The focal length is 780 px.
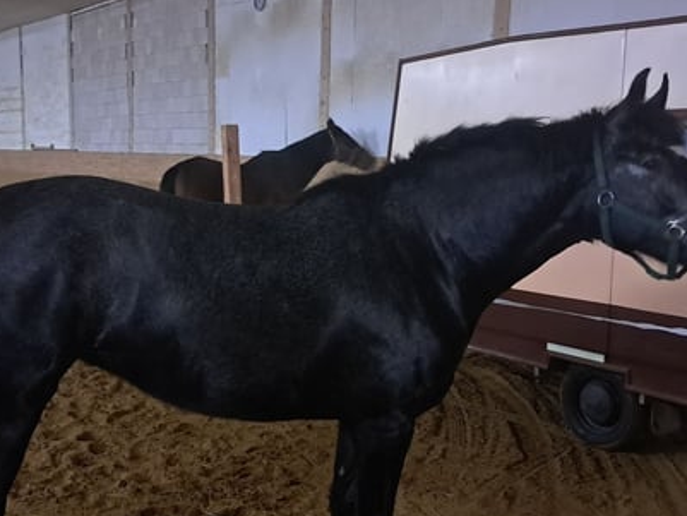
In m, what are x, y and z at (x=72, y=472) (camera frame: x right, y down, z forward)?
(-1.45, 1.15, 4.06)

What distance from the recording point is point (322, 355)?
247 centimetres

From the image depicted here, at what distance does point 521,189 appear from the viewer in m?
2.54

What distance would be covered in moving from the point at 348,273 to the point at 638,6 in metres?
4.80

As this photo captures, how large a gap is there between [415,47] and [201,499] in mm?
5546

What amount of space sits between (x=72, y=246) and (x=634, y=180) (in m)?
1.74

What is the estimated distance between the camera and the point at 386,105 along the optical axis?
8402 millimetres

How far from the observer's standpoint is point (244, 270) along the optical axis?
97.3 inches

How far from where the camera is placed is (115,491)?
12.6 feet

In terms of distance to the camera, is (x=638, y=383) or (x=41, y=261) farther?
(x=638, y=383)

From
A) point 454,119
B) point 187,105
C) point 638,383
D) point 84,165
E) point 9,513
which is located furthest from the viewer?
point 84,165

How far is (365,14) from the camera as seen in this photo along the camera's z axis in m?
8.60

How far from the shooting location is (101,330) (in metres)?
2.46

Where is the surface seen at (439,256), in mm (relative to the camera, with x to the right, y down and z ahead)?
(310, -2, 2567)

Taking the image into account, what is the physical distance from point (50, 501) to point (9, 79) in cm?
1566

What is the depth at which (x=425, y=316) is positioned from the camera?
2487 millimetres

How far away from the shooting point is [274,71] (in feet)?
32.5

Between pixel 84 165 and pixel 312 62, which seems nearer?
pixel 312 62

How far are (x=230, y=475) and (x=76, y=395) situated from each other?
186cm

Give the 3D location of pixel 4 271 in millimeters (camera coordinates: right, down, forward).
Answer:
(-1059, 45, 2401)

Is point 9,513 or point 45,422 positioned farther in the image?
point 45,422

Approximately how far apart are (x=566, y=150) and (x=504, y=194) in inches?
9.0

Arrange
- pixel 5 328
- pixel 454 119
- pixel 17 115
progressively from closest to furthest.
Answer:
pixel 5 328
pixel 454 119
pixel 17 115
